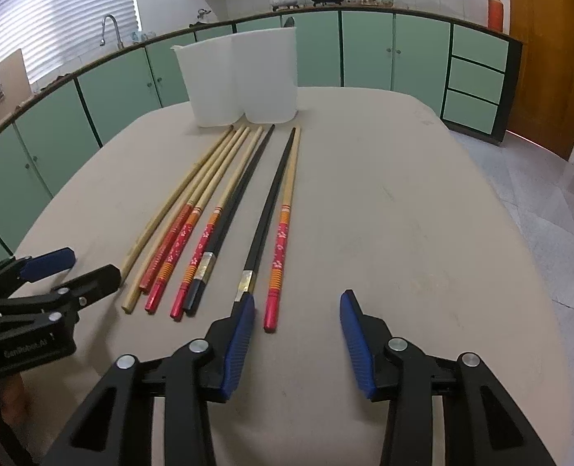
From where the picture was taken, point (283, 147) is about 24.7 cm away.
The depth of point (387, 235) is 15.2 cm.
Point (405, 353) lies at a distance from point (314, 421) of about 5.2 cm.
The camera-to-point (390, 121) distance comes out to 27.4 cm.
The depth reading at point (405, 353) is 6.8 cm.
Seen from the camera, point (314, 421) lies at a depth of 8.6 cm.
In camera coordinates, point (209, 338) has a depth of 8.2 cm.
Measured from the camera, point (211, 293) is 13.8 cm away.
